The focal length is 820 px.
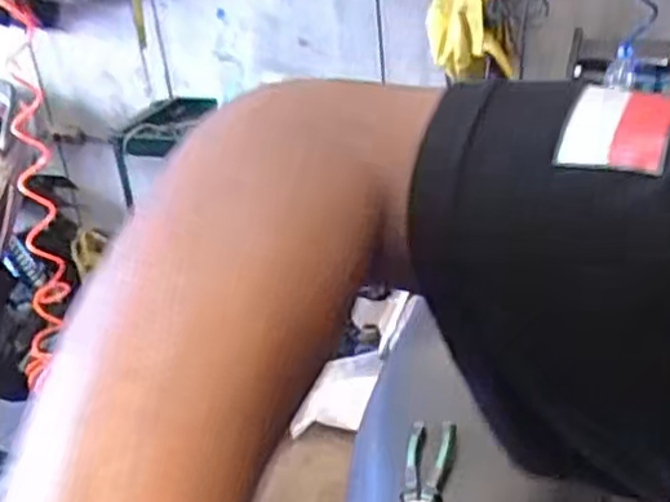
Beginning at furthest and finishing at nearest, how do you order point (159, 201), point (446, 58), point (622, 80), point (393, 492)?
point (446, 58)
point (622, 80)
point (393, 492)
point (159, 201)

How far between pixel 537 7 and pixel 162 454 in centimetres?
177.5

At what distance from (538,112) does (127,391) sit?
159 millimetres

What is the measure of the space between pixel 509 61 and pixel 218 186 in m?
2.069

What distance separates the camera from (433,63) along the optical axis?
223.9 cm

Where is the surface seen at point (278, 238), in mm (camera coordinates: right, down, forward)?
(-17, -4, 252)

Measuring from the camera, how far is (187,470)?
0.183 m

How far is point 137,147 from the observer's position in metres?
2.795

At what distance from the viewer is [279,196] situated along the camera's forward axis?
0.255m

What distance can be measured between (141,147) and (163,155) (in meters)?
0.101

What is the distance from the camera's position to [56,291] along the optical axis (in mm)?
1998

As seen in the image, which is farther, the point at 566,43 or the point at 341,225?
the point at 566,43

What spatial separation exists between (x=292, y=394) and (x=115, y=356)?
0.065 meters

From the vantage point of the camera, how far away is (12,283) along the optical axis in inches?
97.61

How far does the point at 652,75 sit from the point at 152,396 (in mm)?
1942

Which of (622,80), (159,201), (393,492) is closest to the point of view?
(159,201)

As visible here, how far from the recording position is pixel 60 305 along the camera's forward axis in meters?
1.962

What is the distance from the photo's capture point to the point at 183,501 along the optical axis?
7.08 inches

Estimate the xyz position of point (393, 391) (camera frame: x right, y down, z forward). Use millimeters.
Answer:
(67, 163, 942)

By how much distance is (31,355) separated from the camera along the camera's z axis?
204.6 centimetres

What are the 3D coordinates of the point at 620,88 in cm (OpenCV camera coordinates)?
(65.1, -37.1, 184.8)

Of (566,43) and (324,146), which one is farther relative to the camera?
(566,43)

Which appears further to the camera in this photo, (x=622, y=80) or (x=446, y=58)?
(x=446, y=58)
